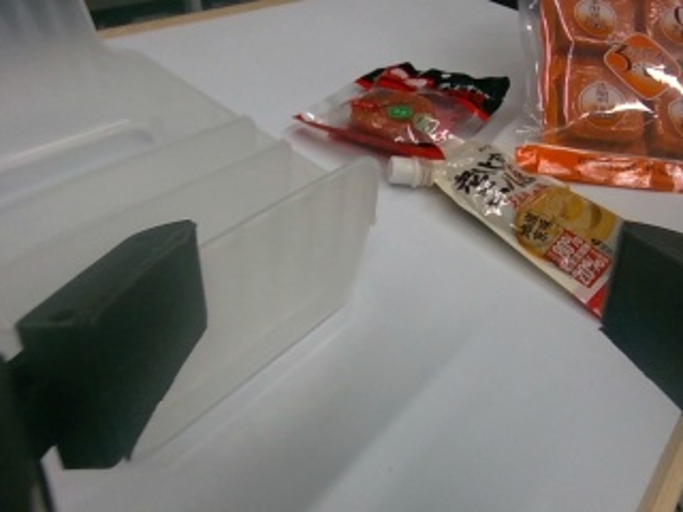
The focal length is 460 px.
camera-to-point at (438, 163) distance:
30 cm
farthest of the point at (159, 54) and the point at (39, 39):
the point at (159, 54)
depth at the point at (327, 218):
16 cm
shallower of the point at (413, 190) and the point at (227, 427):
the point at (227, 427)
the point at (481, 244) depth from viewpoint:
27 cm
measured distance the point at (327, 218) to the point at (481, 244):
14 cm
